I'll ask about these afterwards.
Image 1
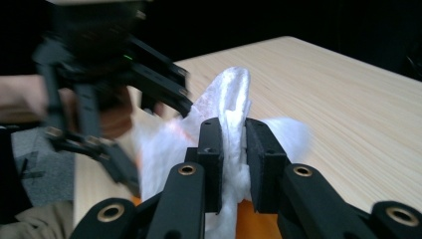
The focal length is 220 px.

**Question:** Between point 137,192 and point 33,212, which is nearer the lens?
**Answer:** point 137,192

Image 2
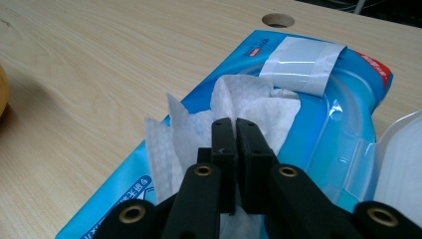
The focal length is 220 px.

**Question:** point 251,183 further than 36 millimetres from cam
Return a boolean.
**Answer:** true

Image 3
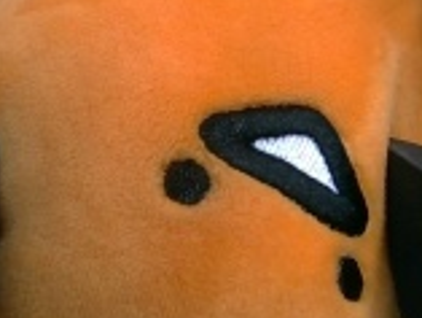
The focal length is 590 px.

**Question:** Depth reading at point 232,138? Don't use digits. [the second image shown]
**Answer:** eighty-five millimetres

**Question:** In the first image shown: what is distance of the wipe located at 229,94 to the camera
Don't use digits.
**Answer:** one hundred twenty-seven millimetres

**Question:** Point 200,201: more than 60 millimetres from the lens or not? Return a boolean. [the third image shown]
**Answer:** true

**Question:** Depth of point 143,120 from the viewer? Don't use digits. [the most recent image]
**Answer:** seventy-eight millimetres

